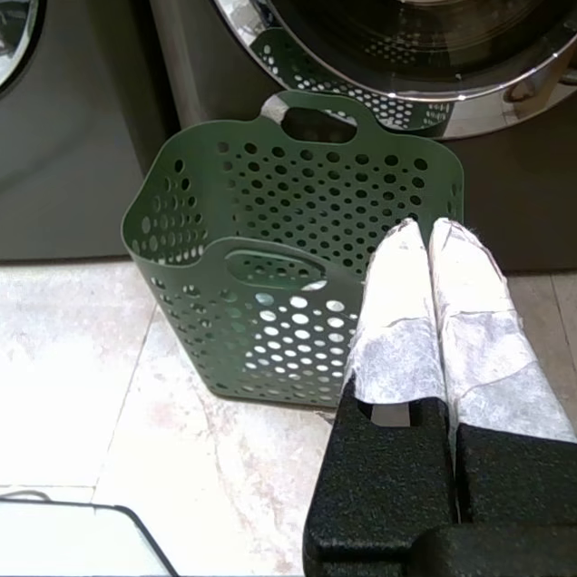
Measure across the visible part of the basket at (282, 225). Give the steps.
Real size ≈ 38.7 cm
Edges: (191, 361), (363, 106)
Size in the image = √((363 − 191)² + (361 − 106)²) = 308 px
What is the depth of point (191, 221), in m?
0.808
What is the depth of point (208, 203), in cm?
83.7
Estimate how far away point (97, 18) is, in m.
0.717
